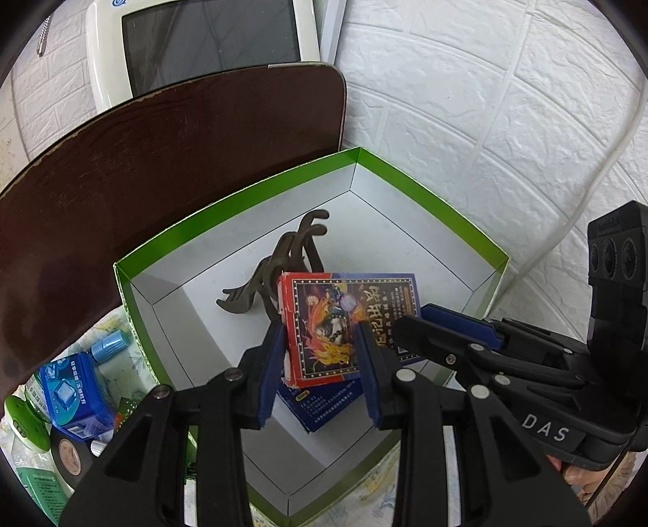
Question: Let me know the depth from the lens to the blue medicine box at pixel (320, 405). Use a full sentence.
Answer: The blue medicine box at pixel (320, 405) has a depth from the camera of 15.0 centimeters.

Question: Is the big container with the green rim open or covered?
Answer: Open at the top

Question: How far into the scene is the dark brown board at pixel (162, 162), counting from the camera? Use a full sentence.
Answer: From where the picture was taken, the dark brown board at pixel (162, 162) is about 13.0 centimeters away.

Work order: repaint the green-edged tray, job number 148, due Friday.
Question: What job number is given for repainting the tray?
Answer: 148

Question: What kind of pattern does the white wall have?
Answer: It has a raised brick-like pattern with a rough texture.

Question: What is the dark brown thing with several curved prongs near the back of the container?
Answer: It looks like a dark brown rack or holder with curved hooks.

